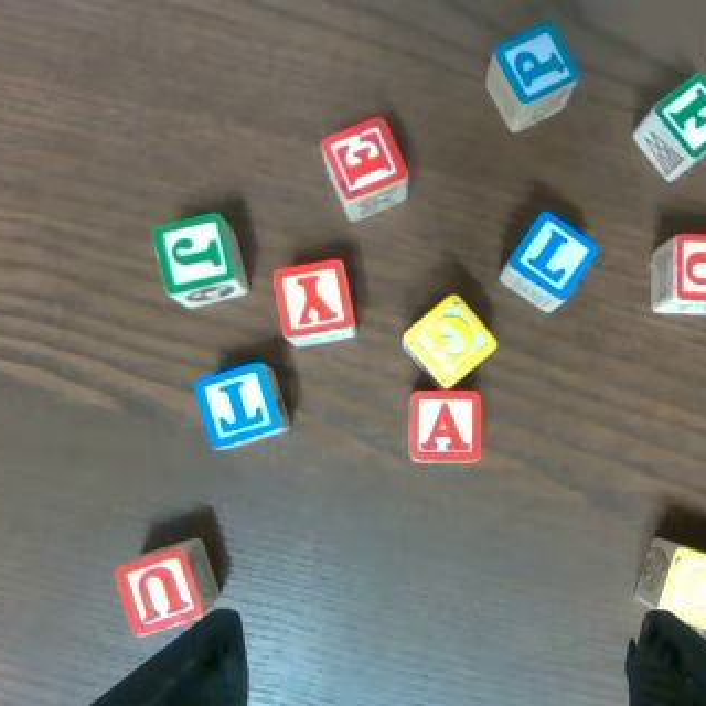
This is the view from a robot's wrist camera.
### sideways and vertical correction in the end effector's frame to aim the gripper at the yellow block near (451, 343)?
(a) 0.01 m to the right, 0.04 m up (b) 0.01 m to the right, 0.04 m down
b

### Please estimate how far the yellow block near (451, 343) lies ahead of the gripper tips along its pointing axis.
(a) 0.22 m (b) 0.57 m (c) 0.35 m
a

